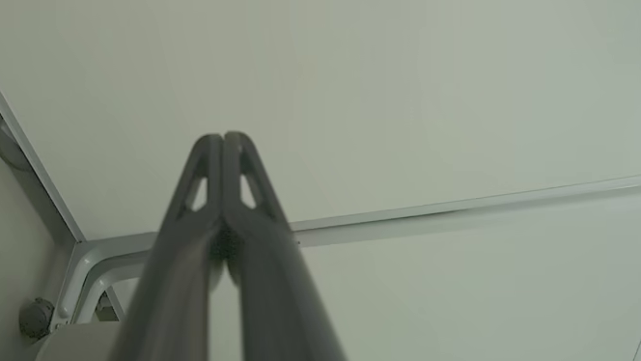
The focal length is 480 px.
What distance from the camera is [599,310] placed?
1.187 m

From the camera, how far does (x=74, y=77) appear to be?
679mm

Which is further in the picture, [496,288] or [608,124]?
[496,288]

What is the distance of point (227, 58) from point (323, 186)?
1.043 feet

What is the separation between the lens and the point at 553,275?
109.5 cm

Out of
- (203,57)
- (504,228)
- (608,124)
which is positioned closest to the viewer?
(203,57)

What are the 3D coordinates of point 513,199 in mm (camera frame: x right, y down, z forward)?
(351, 30, 955)

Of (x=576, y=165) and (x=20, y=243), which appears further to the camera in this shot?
(x=576, y=165)

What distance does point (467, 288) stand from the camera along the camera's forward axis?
1108mm

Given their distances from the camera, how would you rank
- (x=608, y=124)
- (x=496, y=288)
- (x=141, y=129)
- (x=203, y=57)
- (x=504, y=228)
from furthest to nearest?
1. (x=496, y=288)
2. (x=504, y=228)
3. (x=608, y=124)
4. (x=141, y=129)
5. (x=203, y=57)

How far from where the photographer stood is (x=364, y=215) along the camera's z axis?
96.1cm

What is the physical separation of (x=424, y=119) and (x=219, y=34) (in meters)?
0.367

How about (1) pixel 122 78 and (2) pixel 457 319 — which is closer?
(1) pixel 122 78

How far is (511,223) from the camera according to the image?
3.230 feet

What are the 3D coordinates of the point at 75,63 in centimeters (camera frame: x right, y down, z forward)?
(-37.6, -17.9, 66.4)

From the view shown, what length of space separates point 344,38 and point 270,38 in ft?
0.359

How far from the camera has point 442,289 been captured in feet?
3.640

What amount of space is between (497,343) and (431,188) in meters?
0.531

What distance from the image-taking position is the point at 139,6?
0.620 m

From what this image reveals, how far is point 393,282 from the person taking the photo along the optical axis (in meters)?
1.086

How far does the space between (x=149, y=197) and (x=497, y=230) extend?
672 mm

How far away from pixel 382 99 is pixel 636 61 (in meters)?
0.382

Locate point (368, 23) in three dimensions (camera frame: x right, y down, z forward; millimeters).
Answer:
(71, -229, 687)
